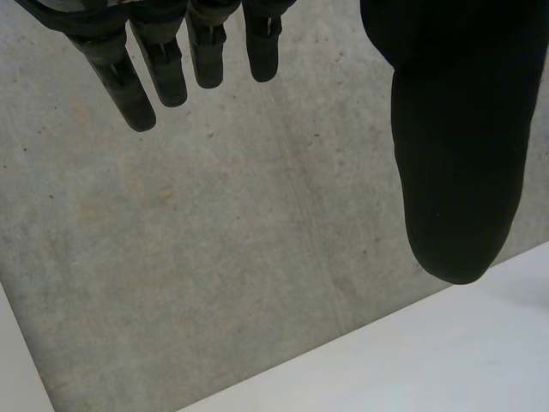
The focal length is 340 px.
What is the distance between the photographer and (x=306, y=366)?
0.659 metres

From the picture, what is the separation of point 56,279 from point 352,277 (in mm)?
579

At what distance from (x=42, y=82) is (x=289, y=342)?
2.230 feet

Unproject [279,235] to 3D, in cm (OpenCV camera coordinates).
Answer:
(0.8, 5.5, 69.3)

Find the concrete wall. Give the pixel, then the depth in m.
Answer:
(215,258), 0.667 m

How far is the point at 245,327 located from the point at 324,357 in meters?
0.168

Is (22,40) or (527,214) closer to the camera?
(22,40)

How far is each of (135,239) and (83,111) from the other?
254 mm

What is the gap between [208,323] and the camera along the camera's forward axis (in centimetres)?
66.6

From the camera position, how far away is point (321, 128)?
708 mm

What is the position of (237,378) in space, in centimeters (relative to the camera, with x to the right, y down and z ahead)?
(-7.7, 34.5, 67.9)

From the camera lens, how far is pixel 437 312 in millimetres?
688

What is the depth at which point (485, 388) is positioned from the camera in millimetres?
458

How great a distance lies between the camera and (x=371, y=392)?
0.527 m

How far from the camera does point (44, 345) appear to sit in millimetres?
607

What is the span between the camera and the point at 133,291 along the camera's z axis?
0.637m

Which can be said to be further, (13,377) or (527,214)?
(527,214)
